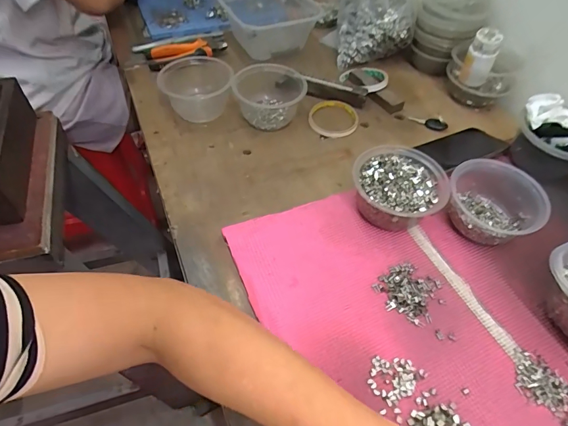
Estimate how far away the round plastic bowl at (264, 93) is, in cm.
62.5
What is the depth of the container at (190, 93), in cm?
62.4
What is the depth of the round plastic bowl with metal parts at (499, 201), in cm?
47.4
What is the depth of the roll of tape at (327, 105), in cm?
63.7
